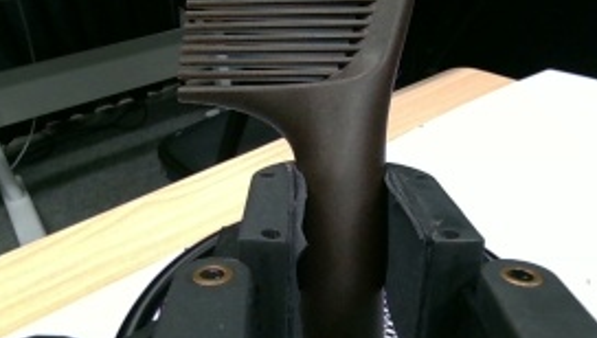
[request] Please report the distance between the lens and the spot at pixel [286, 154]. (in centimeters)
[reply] About 39.4cm.
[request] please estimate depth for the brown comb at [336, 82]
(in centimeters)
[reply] About 10.0cm.
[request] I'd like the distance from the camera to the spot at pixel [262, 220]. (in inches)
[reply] About 3.3in.
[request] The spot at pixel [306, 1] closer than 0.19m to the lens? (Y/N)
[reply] Y.
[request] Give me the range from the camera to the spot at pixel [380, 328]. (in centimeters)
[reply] About 10.2cm.
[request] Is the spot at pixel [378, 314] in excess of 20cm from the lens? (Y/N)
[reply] N.
